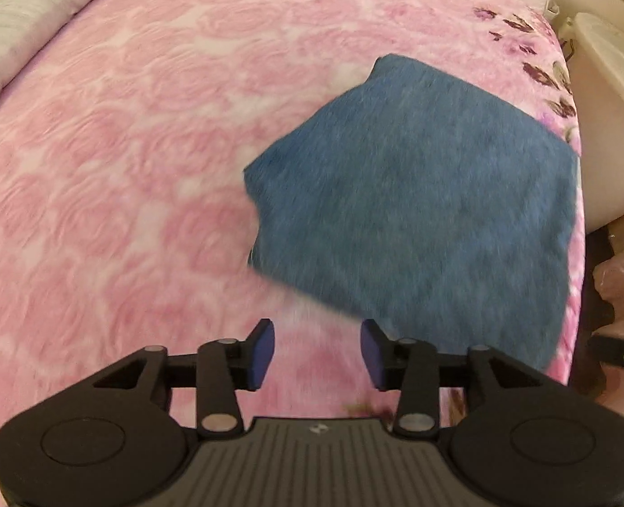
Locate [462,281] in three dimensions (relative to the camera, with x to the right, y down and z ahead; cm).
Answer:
(11.1, 2.1, 23.2)

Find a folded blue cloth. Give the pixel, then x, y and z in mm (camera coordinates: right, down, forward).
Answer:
(415, 201), at (75, -38, 236)

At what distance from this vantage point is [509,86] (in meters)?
0.34

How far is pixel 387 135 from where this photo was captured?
0.24m

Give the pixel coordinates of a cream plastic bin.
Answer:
[623, 115]

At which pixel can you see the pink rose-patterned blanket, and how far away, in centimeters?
(121, 183), 31.6 centimeters

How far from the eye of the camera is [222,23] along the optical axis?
0.41m

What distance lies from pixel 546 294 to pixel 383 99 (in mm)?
207

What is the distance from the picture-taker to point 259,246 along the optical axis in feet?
0.81

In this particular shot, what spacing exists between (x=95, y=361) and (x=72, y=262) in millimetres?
107

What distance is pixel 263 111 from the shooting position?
1.121 ft

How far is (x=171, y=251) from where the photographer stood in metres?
0.29

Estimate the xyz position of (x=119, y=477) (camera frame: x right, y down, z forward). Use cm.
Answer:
(-3.4, 3.9, 4.2)

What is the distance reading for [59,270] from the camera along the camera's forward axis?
281 millimetres

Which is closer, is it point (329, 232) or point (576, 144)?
point (329, 232)

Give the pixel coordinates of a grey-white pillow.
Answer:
(18, 25)

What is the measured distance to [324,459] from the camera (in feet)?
0.17

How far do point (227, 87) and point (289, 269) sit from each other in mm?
255

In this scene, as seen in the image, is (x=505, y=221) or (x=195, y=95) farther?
(x=195, y=95)

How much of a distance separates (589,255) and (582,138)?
1.428 feet

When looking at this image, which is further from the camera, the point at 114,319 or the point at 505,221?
the point at 114,319
